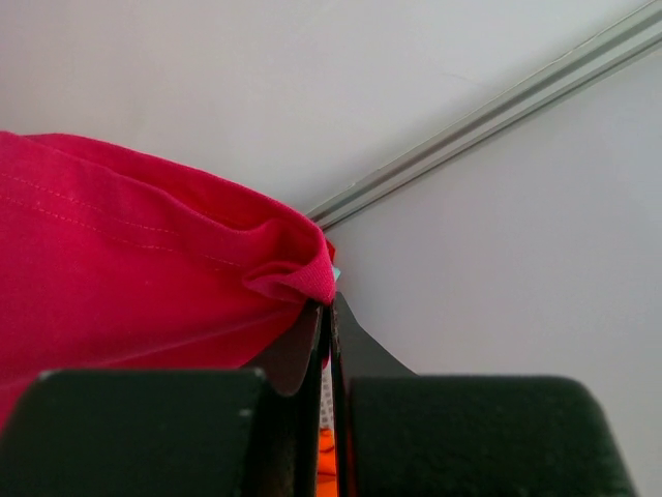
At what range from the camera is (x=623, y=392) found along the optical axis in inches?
14.80

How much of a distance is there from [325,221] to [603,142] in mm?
342

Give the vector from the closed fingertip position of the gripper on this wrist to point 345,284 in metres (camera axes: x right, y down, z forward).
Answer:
(0.022, 0.034, 0.432)

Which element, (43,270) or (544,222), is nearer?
(43,270)

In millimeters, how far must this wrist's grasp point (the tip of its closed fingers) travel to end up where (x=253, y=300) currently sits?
32

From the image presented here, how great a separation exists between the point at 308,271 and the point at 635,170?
387 millimetres

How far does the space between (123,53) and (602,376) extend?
0.485 m

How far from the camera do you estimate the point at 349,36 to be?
29.9 cm

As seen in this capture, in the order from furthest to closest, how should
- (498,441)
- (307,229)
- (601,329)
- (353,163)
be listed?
(353,163), (601,329), (307,229), (498,441)

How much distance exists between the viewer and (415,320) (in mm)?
511

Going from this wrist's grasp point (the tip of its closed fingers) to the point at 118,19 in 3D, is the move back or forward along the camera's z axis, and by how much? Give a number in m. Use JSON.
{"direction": "forward", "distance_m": 0.091}

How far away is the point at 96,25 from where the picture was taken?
9.46 inches

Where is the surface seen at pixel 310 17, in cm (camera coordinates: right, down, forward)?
(-1.5, -15.8, 27.5)

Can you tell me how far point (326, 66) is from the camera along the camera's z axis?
12.73 inches

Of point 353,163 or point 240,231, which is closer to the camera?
point 240,231

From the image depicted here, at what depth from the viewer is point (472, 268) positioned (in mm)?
470

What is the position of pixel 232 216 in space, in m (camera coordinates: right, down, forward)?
(-0.041, -0.013, 0.167)

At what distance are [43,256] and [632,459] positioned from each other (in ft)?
1.586

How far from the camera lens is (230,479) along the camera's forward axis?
0.094ft

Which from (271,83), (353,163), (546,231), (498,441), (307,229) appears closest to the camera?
(498,441)

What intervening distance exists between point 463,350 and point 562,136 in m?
0.256

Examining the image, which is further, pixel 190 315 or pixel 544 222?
pixel 544 222

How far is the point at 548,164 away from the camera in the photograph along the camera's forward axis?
423 millimetres

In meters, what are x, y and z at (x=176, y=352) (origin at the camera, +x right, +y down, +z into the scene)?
(-0.062, 0.042, 0.161)

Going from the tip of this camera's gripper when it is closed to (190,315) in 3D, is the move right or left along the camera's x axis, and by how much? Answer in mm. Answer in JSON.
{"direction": "left", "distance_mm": 55}

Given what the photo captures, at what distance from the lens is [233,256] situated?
16.2 centimetres

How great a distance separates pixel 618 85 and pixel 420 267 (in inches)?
10.81
